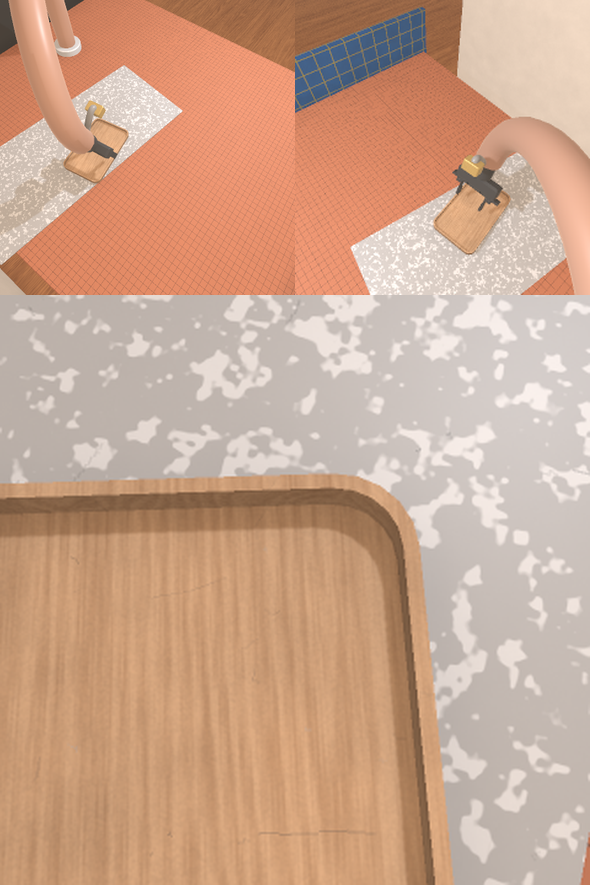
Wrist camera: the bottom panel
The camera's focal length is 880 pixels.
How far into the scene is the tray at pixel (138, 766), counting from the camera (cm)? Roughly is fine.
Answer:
17cm
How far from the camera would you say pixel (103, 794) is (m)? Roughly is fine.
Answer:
0.17m
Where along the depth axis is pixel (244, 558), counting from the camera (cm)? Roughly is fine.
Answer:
18cm
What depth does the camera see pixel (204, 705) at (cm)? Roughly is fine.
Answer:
17cm
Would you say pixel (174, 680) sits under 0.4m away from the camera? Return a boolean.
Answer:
true
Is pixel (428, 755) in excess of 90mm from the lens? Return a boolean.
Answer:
true
